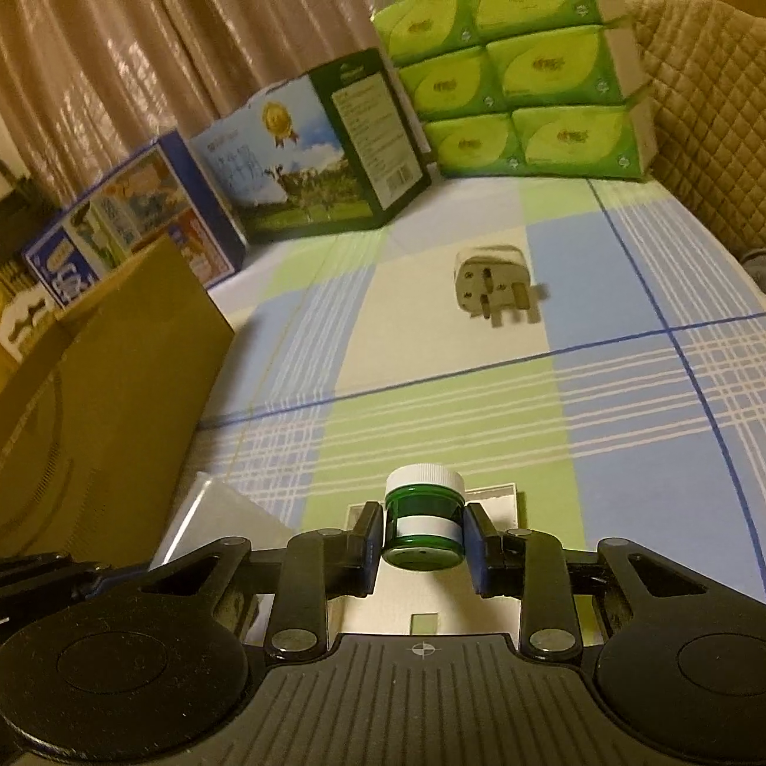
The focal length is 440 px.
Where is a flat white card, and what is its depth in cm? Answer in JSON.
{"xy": [454, 596], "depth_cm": 17.9}
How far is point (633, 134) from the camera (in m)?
0.323
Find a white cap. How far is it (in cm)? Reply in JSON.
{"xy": [425, 478], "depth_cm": 14.1}
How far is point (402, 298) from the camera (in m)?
0.353
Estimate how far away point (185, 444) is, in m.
0.318
